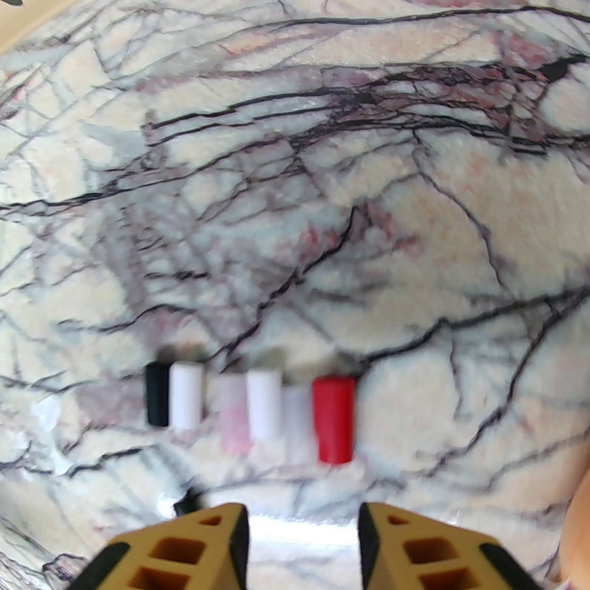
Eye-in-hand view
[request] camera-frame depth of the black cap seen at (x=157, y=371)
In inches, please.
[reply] About 6.9 inches
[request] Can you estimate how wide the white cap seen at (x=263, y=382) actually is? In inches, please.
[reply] About 0.6 inches
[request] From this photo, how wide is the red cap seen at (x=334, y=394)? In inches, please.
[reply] About 0.7 inches
